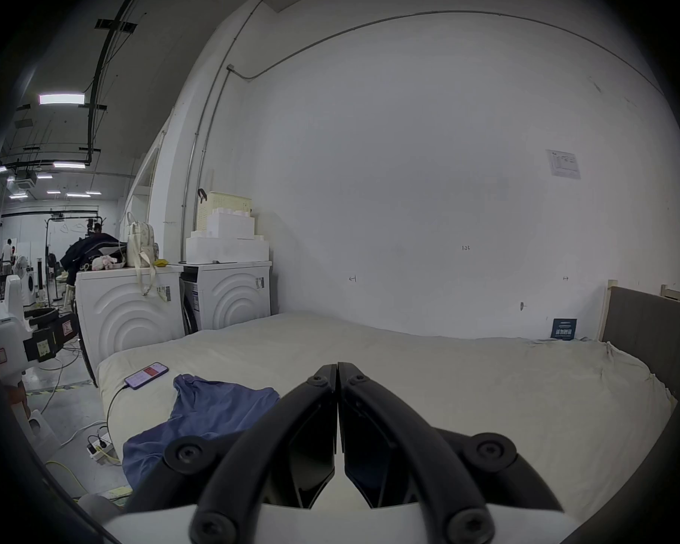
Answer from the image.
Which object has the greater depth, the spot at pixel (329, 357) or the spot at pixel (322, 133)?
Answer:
spot at pixel (322, 133)
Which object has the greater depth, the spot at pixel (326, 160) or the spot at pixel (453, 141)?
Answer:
spot at pixel (326, 160)
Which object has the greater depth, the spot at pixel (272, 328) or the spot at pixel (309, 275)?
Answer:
spot at pixel (309, 275)
